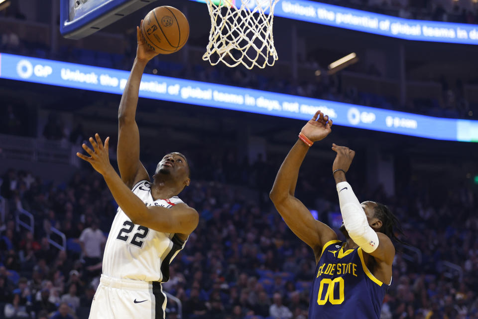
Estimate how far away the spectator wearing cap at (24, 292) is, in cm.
1622.6
